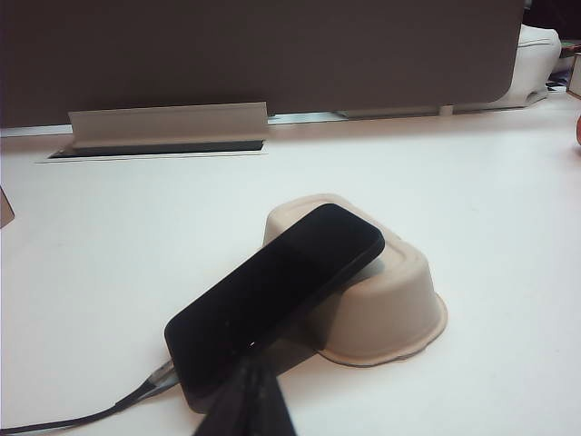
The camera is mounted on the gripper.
Along the viewing direction, how far away is the cream moulded tray at pixel (390, 301)? Tell me briefly.

Maybe 28.3 cm.

Along the viewing direction, how far away is the point at (210, 61)? Tell me briefly.

Maybe 72.7 cm.

Along the viewing direction, how far away is the point at (529, 339)? Tell me briefly.

Maybe 29.6 cm.

Along the viewing direction, how far away is the point at (294, 153)? Tell me briefly.

Maybe 65.2 cm.

Along the viewing direction, how far away is the point at (139, 391)? Tell me briefly.

Maybe 27.3 cm.

Along the viewing direction, how far away is the point at (408, 45)? Tell me briefly.

Maybe 69.1 cm.

